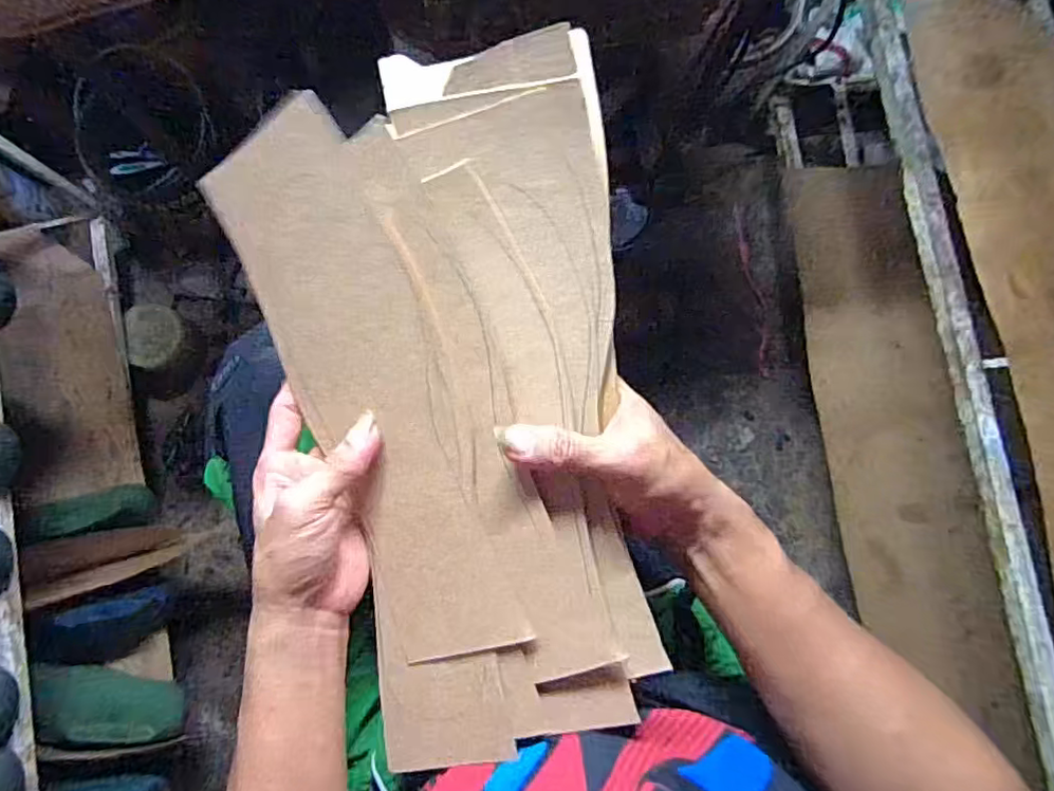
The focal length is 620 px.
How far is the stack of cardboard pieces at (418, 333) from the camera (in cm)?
35.7
